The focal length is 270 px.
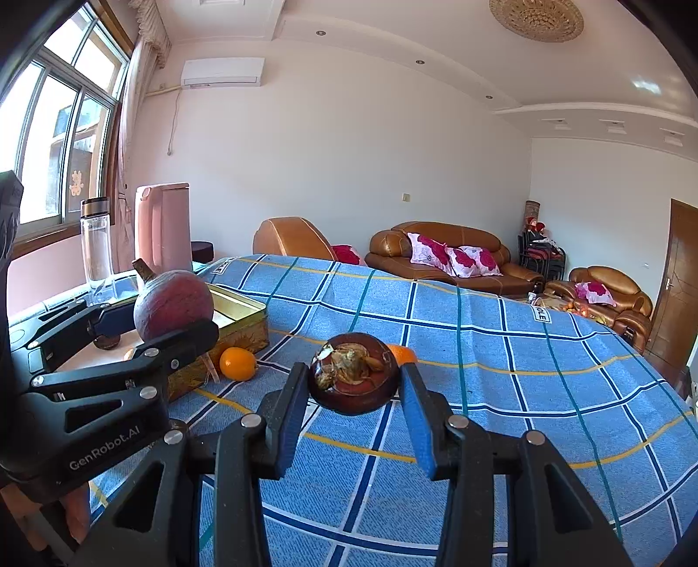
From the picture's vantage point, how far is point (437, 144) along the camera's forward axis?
2706 mm

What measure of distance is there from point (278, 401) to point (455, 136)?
3641mm

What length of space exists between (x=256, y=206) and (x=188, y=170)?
0.779 metres

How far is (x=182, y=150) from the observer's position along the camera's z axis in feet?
5.926

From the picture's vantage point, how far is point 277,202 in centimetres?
235.1

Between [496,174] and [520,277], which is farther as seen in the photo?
[496,174]

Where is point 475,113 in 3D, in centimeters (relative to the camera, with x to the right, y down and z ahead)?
(168.9, -255.3, 271.7)

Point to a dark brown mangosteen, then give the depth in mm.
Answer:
[354,371], 107 mm

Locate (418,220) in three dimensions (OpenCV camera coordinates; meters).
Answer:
(0.763, -0.923, 2.942)

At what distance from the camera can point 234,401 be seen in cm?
22.4

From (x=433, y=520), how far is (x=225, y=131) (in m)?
2.748

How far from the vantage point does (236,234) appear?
7.566ft

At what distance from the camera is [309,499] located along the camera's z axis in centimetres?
14.3

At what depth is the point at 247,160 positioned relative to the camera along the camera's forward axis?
209.8cm

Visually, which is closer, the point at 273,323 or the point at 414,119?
the point at 273,323

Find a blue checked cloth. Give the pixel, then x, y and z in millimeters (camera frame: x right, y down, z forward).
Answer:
[502,358], at (204, 79, 317)

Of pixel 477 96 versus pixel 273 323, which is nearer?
pixel 273 323

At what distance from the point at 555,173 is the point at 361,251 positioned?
135.40 inches

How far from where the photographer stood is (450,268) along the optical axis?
2.384m
